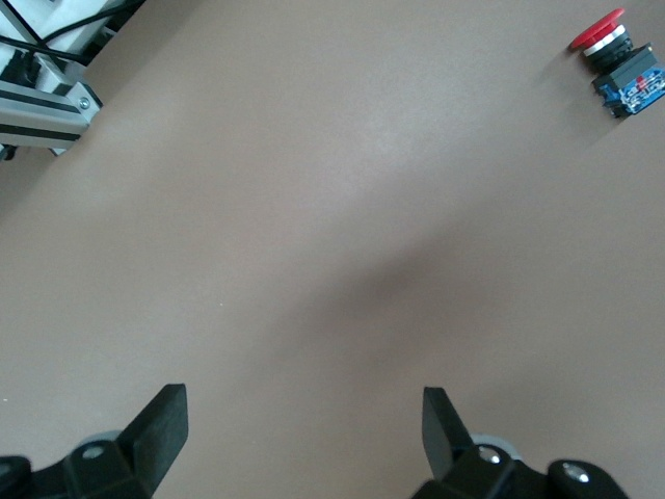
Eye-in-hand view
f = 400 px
How far must the end effector travel sideways and vertically to aim directly at the red-capped button located at <608, 23>? I need it in cm. No need to be exact.
right: 22 cm, then up: 22 cm
Given the gripper's current pointing direction, how far ahead of the fingertips is the red-capped button located at <608, 23>? I need it in cm. No need to be exact.
approx. 17 cm
